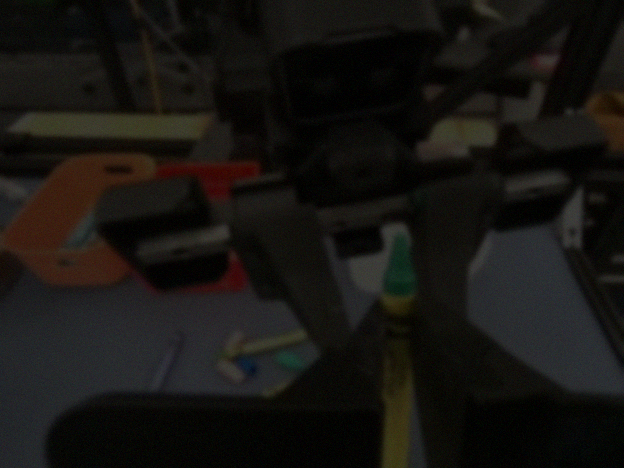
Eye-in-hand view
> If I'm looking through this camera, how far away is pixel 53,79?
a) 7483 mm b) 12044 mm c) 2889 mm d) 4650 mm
c
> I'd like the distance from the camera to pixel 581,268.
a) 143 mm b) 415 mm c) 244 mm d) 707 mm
b
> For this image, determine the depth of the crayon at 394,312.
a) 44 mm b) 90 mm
b
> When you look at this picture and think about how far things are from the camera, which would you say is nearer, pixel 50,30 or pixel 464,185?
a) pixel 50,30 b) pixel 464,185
b
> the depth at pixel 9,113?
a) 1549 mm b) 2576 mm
b
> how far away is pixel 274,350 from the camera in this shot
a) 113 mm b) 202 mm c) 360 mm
c
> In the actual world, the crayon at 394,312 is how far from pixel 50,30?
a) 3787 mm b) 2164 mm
a
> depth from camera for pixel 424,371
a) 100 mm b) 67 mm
b
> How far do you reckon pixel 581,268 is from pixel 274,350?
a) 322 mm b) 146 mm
a
